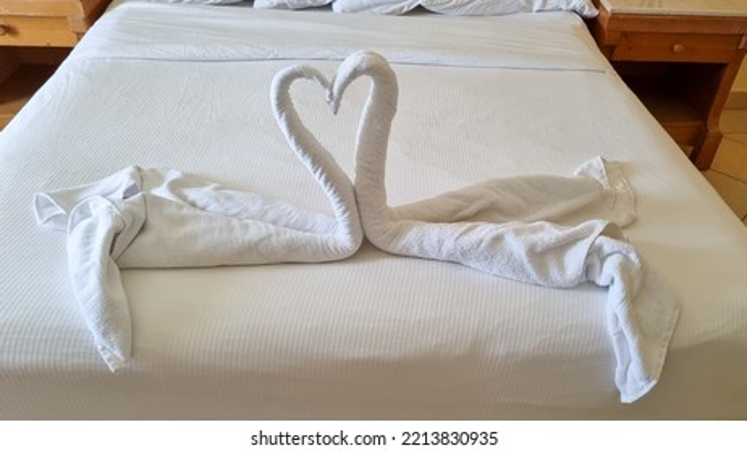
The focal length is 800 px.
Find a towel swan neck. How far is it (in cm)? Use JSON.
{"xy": [319, 165], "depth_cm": 140.5}
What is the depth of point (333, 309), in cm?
135.7
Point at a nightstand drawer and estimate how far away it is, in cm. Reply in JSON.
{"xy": [676, 47], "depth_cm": 250.3}
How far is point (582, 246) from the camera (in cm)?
139.2
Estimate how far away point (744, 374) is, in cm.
139.7
